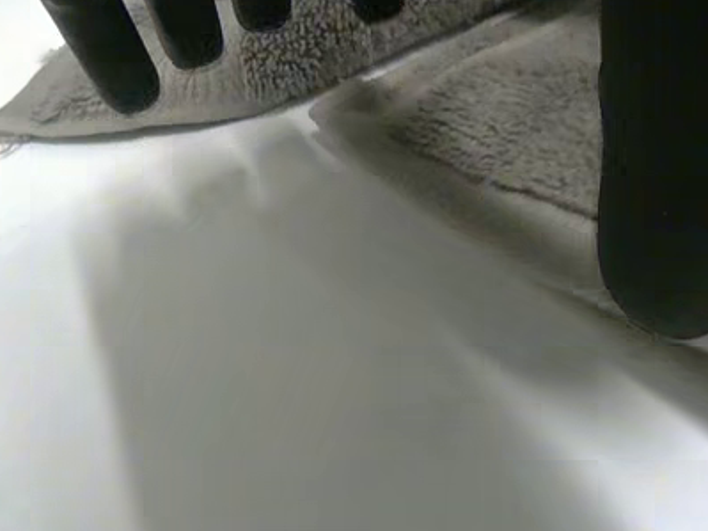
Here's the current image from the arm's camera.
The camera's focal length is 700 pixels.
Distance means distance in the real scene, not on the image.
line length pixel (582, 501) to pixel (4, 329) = 139 mm
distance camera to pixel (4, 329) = 175 mm
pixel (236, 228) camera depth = 181 mm
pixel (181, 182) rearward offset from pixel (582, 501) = 87 mm
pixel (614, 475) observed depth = 117 mm
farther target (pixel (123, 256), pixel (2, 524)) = pixel (123, 256)
